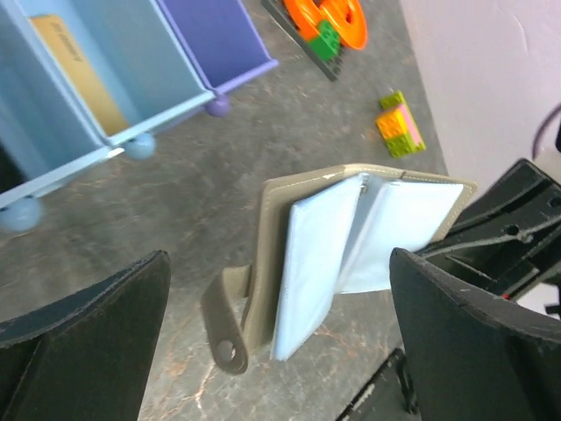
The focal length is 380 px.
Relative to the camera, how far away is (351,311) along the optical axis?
41.6 centimetres

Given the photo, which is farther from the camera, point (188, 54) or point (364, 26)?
point (364, 26)

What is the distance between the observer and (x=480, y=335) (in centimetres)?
8.0

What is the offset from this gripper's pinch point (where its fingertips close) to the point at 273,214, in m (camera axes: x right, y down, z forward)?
(-0.003, -0.017, 0.018)

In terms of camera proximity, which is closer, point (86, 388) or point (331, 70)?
point (86, 388)

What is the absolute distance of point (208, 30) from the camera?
0.29m

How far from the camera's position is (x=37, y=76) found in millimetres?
174

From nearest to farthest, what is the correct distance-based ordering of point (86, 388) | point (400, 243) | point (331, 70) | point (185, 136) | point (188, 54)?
point (86, 388)
point (188, 54)
point (400, 243)
point (185, 136)
point (331, 70)

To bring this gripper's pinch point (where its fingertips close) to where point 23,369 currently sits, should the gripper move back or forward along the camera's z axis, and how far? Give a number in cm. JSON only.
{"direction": "back", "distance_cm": 8.4}

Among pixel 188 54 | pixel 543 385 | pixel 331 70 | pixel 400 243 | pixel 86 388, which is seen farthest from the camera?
pixel 331 70

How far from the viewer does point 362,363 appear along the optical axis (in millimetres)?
414

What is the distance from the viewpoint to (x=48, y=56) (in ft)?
0.54

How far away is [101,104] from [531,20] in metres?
0.67

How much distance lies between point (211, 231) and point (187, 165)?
0.183 ft

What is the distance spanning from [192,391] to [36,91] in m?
0.21

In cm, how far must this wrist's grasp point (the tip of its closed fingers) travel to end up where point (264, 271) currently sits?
3.2

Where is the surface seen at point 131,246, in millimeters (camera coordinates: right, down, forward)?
(-99, 24, 254)

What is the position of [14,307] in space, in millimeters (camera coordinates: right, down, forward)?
(-143, 52, 202)

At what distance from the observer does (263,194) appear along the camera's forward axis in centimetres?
16.0

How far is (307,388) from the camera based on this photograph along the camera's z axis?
348mm

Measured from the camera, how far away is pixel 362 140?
0.50 metres

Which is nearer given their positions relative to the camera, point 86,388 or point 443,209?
point 86,388

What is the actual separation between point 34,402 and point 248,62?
10.44 inches

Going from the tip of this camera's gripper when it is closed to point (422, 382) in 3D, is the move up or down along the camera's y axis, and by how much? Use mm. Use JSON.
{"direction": "down", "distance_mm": 33}

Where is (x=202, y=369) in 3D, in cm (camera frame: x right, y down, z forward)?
(-5.7, 11.6, 27.6)

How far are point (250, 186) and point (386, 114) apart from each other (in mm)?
282

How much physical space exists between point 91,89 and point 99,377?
0.21 m
